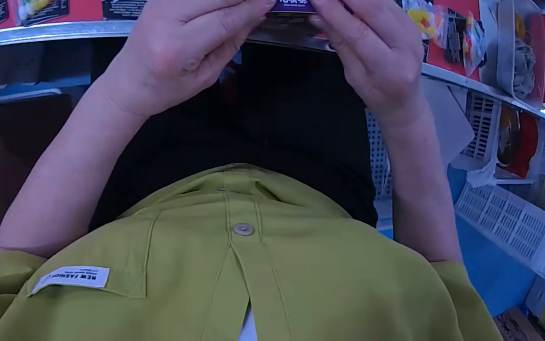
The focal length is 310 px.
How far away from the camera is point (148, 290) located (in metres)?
0.150

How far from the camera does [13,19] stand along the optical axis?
20.6 cm

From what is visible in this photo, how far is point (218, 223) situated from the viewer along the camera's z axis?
0.195m

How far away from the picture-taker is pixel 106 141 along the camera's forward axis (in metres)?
0.204

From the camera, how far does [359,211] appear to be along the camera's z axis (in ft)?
1.283

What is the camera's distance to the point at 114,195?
0.926 feet

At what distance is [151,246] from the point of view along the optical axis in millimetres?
167

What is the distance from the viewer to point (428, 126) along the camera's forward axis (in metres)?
0.248

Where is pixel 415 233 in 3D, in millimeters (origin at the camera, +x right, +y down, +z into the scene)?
(147, 62, 283)

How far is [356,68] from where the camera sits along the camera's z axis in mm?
209

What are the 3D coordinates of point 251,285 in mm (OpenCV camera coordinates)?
(-10, 64, 164)
